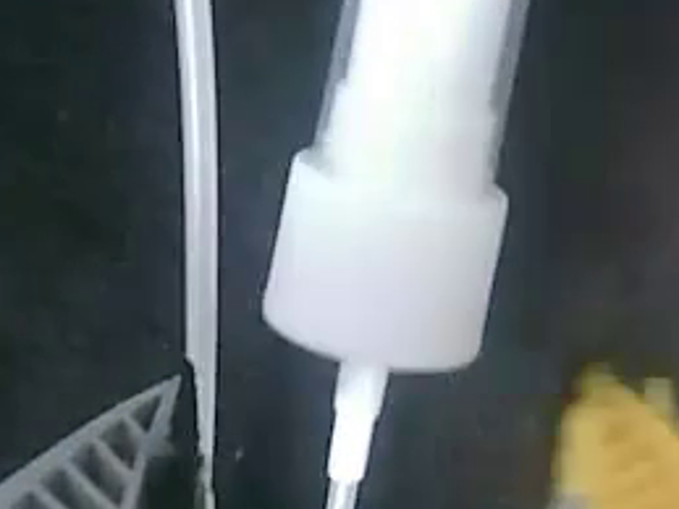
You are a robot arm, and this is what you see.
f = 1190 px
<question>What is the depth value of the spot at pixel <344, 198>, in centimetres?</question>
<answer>approx. 11.7 centimetres</answer>
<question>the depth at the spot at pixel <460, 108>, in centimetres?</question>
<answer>approx. 11.5 centimetres</answer>
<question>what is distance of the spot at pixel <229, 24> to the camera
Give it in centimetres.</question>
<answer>approx. 12.9 centimetres</answer>
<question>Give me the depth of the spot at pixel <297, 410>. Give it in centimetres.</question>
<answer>approx. 14.4 centimetres</answer>
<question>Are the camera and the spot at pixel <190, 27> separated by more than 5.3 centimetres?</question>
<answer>yes</answer>
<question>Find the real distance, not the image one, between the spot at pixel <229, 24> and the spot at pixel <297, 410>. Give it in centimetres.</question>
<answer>approx. 4.7 centimetres</answer>
